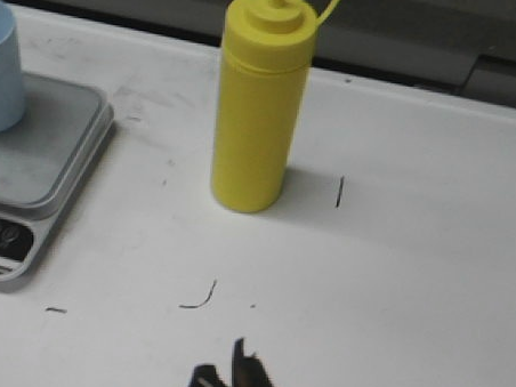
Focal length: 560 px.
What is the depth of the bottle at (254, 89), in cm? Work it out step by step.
Actual span ≈ 6.1 cm
Edge pixels: (220, 79), (300, 104)
Span in the image = √((300 − 220)² + (104 − 79)²) = 84 px
Depth = focal length × actual span ÷ span in the image = 560 × 6.1 ÷ 84 = 40.7 cm
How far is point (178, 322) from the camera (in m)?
0.42
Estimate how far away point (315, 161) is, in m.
0.53
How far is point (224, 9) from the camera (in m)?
0.59
